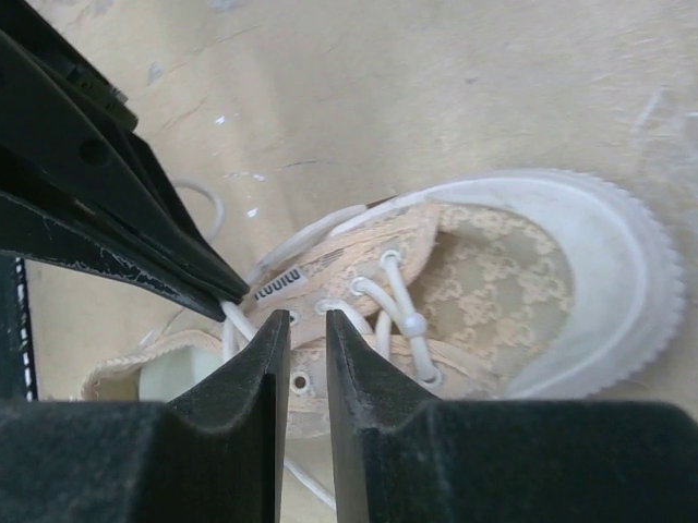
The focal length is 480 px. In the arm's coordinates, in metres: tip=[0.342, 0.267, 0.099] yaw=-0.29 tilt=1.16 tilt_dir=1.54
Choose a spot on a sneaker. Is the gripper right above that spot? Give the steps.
Sneaker: pixel (501, 277)
Going straight down, the gripper lands at: (402, 332)
Gap right in the image ≈ 0.051 m
Gap up in the image ≈ 0.016 m
Image right, in the arm's axes = (cos(yaw), sin(yaw)) = (cos(-0.29), sin(-0.29)) = (0.958, -0.286)
Image up, in the arm's axes = (-sin(yaw), cos(yaw)) = (0.286, 0.958)
Move = gap right * image right + gap up * image up = 0.051 * (0.958, -0.286) + 0.016 * (0.286, 0.958) = (0.053, 0.001) m
Goal = tip + move = (0.342, 0.267) + (0.053, 0.001) = (0.395, 0.268) m
Distance to move = sqrt(0.053^2 + 0.001^2) = 0.053 m
Lined up (within 0.02 m)? 0.053 >= 0.02, so no
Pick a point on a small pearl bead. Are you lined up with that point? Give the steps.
Small pearl bead: pixel (413, 326)
Going straight down, the gripper lands at: (402, 332)
Gap right in the image ≈ 0.025 m
Gap up in the image ≈ -0.002 m
Image right, in the arm's axes = (cos(yaw), sin(yaw)) = (cos(-0.29), sin(-0.29)) = (0.958, -0.286)
Image up, in the arm's axes = (-sin(yaw), cos(yaw)) = (0.286, 0.958)
Move = gap right * image right + gap up * image up = 0.025 * (0.958, -0.286) + (-0.002) * (0.286, 0.958) = (0.023, -0.009) m
Goal = tip + move = (0.342, 0.267) + (0.023, -0.009) = (0.365, 0.258) m
Distance to move = sqrt(0.023^2 + (-0.009)^2) = 0.025 m
Lined up (within 0.02 m)? 0.025 >= 0.02, so no
